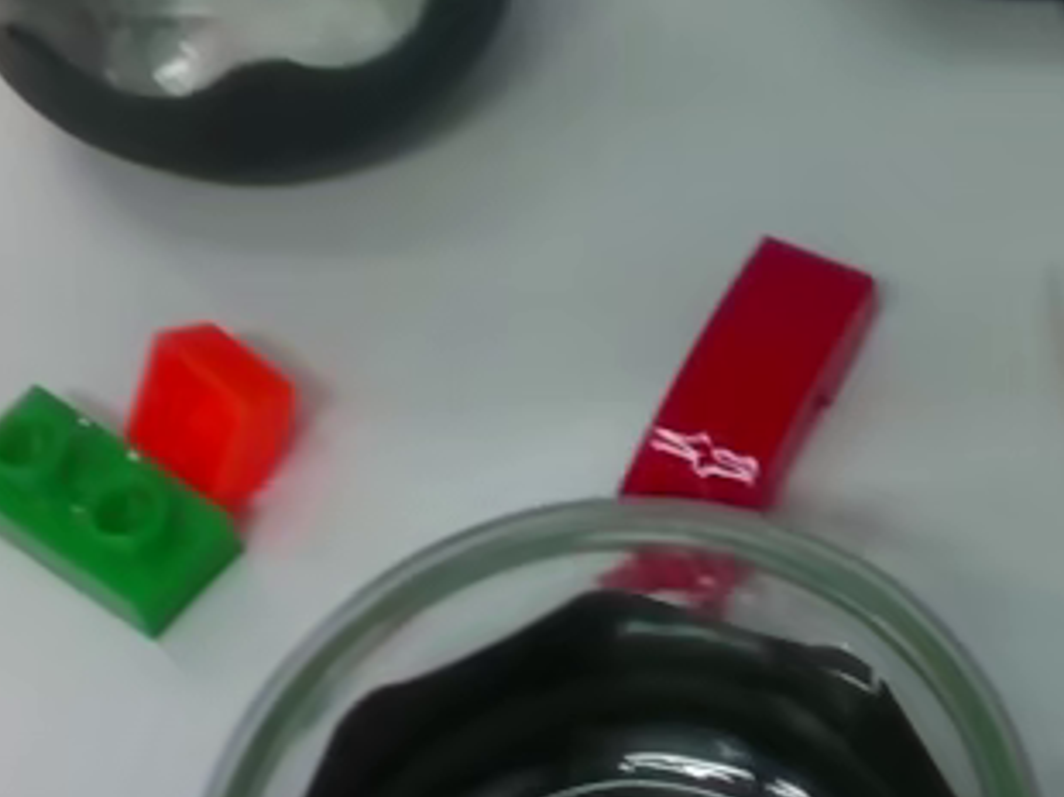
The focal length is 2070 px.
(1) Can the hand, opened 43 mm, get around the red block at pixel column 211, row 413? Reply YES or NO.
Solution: YES
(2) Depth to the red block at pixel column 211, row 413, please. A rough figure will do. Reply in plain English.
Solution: The camera is separated from the red block at pixel column 211, row 413 by 25 cm.
